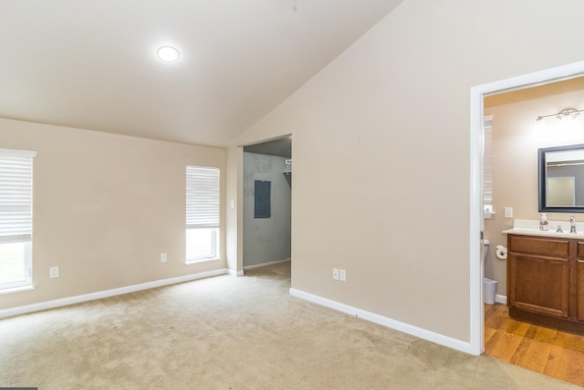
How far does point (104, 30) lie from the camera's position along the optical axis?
242cm

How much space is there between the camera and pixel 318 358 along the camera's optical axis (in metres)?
2.35

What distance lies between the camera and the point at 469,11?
2496 millimetres

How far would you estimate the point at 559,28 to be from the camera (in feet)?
6.92

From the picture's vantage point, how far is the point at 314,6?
267cm

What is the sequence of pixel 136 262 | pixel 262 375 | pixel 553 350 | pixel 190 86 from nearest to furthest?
pixel 262 375, pixel 553 350, pixel 190 86, pixel 136 262

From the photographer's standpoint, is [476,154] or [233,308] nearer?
[476,154]

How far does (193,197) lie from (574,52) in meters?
4.57

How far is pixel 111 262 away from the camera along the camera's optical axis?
3.87 meters

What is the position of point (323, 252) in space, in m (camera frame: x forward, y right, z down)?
(3.59, 0.39, 0.71)

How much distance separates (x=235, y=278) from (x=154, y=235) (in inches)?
56.4

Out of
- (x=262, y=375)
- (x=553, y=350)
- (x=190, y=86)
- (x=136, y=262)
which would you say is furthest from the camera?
(x=136, y=262)

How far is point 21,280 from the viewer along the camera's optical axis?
329cm

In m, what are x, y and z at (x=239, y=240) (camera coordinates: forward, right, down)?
(4.94, -0.90, 0.77)

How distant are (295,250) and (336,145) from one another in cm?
148

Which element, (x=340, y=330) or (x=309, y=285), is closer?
(x=340, y=330)

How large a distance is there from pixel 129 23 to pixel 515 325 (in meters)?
4.65

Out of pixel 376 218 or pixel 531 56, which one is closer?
pixel 531 56

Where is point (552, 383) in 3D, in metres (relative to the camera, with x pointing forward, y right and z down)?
(2.05, 1.80, 1.31)

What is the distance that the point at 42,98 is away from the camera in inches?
118

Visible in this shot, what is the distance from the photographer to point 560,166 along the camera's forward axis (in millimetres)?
3313

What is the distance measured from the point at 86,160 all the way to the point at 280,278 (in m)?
3.24

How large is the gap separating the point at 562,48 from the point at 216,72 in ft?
9.55
